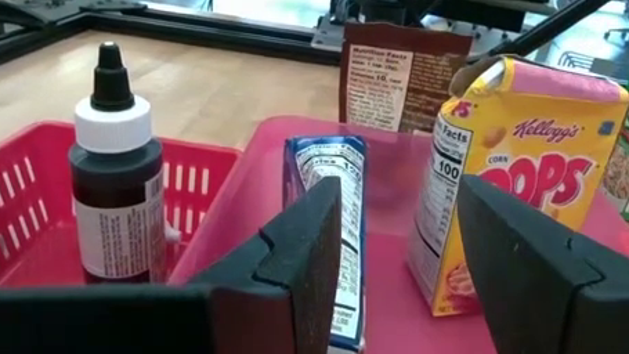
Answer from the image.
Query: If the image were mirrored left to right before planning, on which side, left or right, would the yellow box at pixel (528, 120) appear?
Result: Left.
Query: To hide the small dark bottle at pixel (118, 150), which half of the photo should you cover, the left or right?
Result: Left.
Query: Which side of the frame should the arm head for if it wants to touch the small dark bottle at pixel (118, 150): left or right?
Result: Left.
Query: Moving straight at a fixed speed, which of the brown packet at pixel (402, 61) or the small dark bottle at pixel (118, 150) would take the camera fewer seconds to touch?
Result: The small dark bottle.
